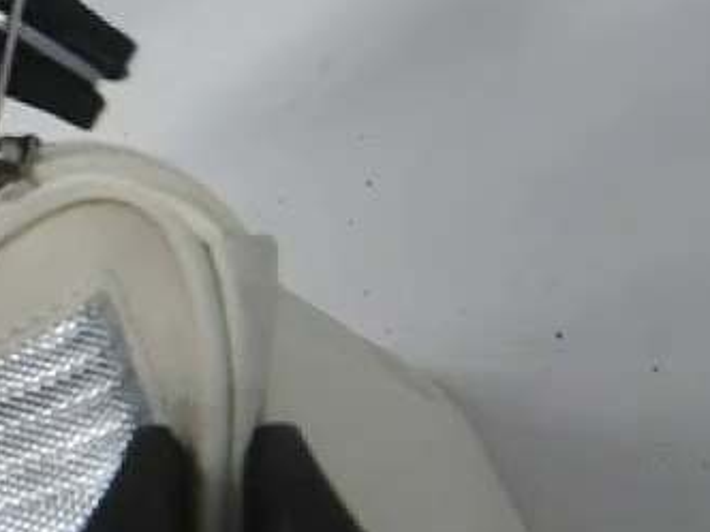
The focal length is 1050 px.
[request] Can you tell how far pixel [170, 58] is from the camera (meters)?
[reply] 0.304 meters
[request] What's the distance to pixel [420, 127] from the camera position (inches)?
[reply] 10.5 inches
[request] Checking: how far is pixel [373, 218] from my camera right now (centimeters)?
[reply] 26.5 centimeters
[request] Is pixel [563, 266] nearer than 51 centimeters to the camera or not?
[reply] Yes
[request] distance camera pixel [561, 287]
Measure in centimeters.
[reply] 24.3 centimeters
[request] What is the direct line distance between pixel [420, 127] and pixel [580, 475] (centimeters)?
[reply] 9.3 centimeters
